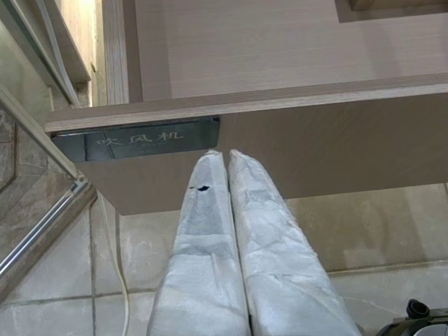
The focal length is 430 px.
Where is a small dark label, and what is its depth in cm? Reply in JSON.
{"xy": [137, 138], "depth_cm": 26.3}
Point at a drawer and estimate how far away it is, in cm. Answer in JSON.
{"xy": [358, 128], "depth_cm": 28.8}
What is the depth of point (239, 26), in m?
0.481
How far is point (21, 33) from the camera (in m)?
0.486
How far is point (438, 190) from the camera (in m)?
0.687
